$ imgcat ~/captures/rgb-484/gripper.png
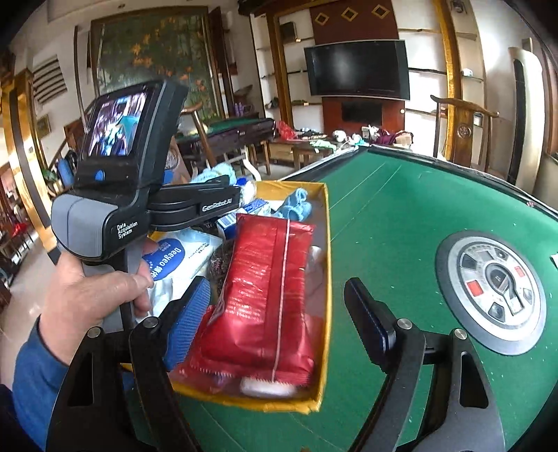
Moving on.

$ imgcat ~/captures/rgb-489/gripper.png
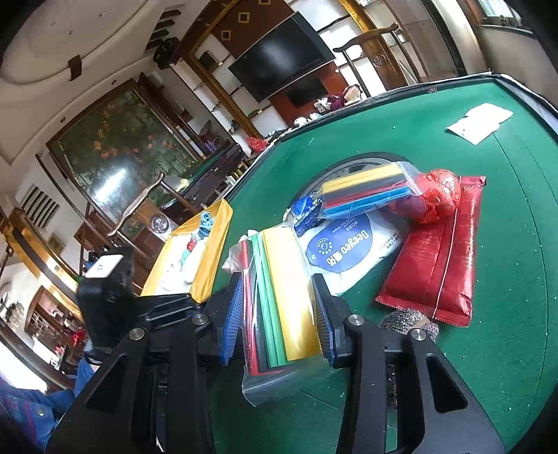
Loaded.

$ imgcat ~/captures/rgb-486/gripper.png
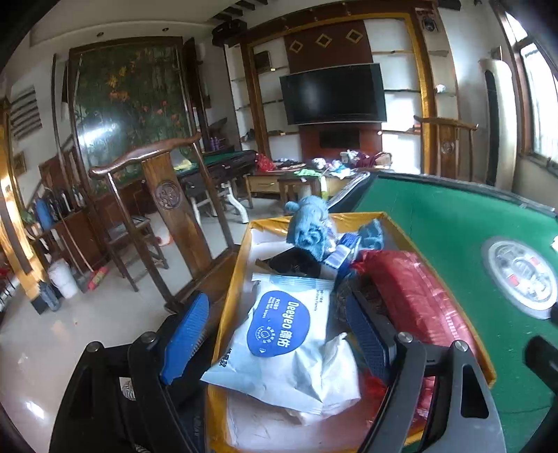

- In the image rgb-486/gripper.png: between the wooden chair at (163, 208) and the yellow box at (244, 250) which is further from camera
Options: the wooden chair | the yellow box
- the wooden chair
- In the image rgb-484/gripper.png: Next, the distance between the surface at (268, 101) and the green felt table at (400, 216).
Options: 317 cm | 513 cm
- 317 cm
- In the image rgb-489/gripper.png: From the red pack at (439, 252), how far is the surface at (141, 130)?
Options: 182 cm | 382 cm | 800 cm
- 382 cm
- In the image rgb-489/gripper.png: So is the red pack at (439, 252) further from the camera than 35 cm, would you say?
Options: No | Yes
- No
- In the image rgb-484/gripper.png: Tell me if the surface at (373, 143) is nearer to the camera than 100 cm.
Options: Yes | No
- No
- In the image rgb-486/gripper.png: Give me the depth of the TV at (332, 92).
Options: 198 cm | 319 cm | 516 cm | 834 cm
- 198 cm
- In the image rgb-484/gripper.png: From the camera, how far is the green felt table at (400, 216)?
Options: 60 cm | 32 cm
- 32 cm
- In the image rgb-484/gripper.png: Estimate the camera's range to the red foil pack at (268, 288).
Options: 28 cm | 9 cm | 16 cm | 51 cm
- 16 cm
